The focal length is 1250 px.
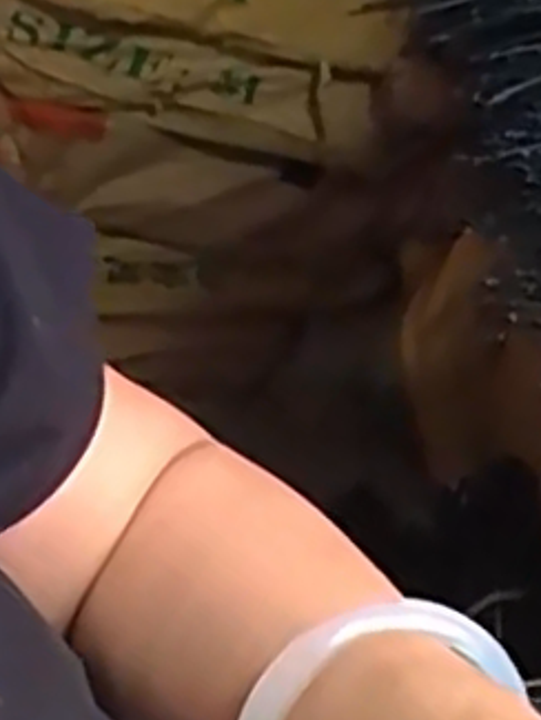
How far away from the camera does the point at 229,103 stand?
4.355 ft

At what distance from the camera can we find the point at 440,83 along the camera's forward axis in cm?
119.2

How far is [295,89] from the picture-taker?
4.253 feet

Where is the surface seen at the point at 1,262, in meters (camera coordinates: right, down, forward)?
(-0.061, -0.022, 0.285)

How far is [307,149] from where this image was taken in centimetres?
135.0

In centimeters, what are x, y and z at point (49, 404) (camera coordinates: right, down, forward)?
(-5.0, 1.0, 28.6)

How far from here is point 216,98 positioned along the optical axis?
1331 mm

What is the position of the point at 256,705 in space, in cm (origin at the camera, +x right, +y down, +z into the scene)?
(-0.3, 7.3, 26.2)

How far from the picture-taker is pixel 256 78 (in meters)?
1.29

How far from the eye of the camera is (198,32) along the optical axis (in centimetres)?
126.1

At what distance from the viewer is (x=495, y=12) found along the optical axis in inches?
22.49

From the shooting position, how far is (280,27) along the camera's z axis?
122.5 cm
